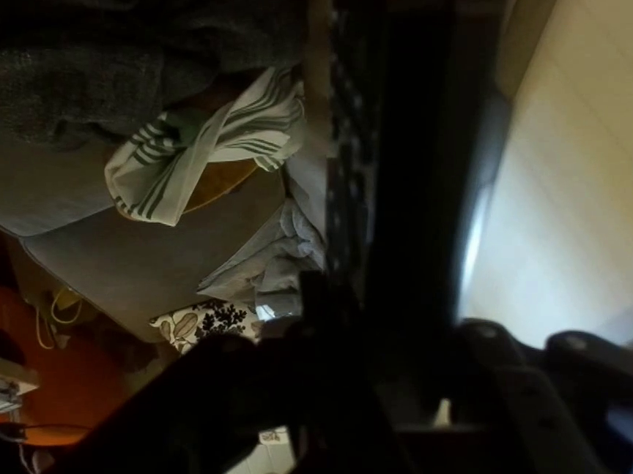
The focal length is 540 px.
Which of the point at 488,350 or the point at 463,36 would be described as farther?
the point at 488,350

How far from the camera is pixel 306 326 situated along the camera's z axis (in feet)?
0.426

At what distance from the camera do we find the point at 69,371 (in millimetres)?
1503

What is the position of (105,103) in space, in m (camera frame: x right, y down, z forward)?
(-0.213, -0.135, 0.526)

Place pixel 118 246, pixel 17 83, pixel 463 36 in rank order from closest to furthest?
pixel 463 36
pixel 17 83
pixel 118 246

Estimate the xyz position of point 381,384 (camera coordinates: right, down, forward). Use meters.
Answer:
(0.015, 0.035, 0.129)

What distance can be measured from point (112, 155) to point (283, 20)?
0.255m

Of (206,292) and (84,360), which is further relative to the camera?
(84,360)

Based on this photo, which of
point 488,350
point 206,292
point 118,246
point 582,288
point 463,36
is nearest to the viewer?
point 463,36

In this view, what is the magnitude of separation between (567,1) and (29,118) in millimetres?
549

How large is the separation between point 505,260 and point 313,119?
0.402m

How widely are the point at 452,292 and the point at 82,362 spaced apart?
1.702 metres

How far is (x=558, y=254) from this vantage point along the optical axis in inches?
30.44

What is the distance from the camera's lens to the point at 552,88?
65.6 cm

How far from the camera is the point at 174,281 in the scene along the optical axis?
4.427ft

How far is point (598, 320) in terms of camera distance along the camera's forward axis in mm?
735

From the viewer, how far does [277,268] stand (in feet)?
4.626

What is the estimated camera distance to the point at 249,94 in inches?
26.92

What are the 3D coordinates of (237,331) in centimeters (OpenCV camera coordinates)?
(-22.7, 26.9, 150.7)

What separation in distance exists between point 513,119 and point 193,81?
43.8cm

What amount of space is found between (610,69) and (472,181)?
0.546m

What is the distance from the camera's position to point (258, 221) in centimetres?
127.4

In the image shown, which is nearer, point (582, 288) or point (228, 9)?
point (228, 9)
